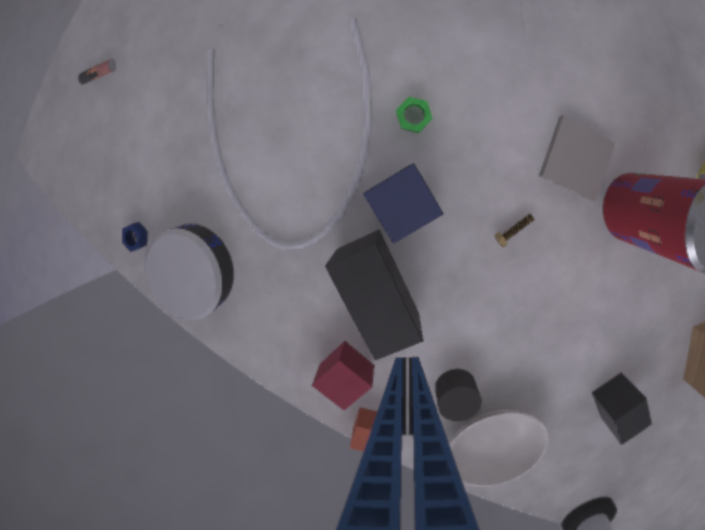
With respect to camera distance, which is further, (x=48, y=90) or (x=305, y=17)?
(x=48, y=90)

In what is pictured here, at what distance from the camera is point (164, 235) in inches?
11.45

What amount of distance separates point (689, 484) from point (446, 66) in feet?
2.519

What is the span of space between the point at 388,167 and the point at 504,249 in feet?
0.401

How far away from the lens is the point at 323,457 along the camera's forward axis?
755 millimetres

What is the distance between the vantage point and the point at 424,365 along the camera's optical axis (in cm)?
33.2

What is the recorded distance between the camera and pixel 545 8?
0.232m

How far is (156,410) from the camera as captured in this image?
0.595 metres

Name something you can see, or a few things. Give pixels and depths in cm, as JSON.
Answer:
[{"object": "can", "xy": [189, 271], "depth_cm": 29.6}, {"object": "bolt", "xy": [513, 230], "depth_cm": 28.1}, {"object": "cube", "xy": [403, 203], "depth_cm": 25.3}, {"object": "cap", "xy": [457, 395], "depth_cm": 30.2}, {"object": "block", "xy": [375, 295], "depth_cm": 25.8}, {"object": "nut", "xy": [418, 104], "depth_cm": 26.0}]

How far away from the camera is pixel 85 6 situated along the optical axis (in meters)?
0.273

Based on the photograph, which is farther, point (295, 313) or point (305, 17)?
point (295, 313)

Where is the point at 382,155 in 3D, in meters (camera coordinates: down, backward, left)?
(-0.089, -0.287, -0.024)

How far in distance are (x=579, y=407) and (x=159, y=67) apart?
566 mm

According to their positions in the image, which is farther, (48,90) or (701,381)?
(48,90)

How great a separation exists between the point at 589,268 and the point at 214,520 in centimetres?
64.8

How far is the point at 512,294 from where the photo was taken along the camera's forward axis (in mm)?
304

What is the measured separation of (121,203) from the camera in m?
0.327

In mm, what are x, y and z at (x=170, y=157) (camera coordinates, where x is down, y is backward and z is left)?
(-99, -308, 176)
